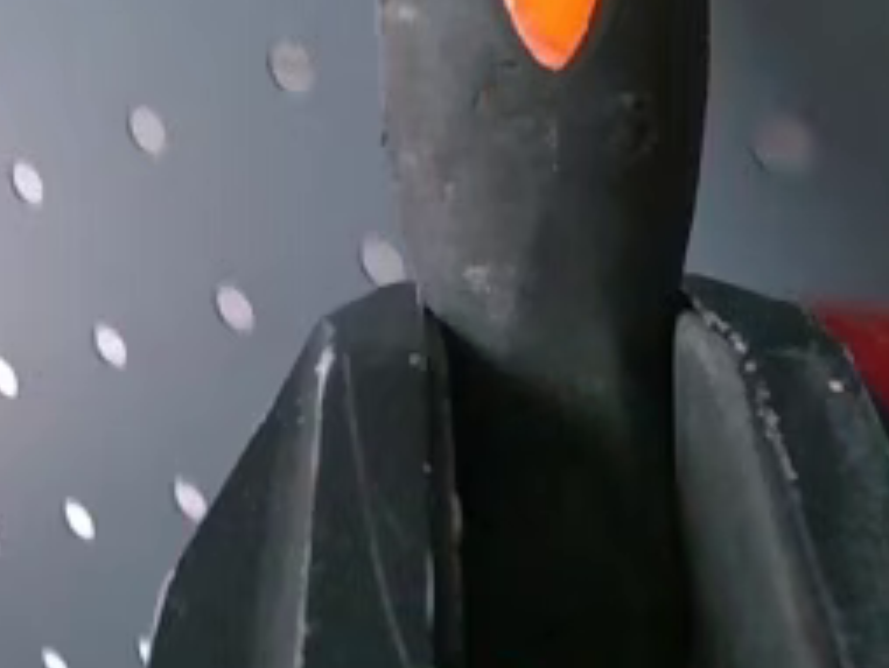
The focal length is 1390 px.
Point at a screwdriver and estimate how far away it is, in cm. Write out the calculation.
Position in the image: (533, 68)
Edges: (408, 245), (684, 239)
Apparent size = √((684 − 408)² + (245 − 239)²) = 276 px
Real size ≈ 1.7 cm
Distance from the camera = focal length × real size / apparent size = 1390 × 1.7 / 276 = 8.6 cm
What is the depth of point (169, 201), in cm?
16.3
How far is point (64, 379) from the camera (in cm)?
18.7
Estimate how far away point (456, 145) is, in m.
0.086
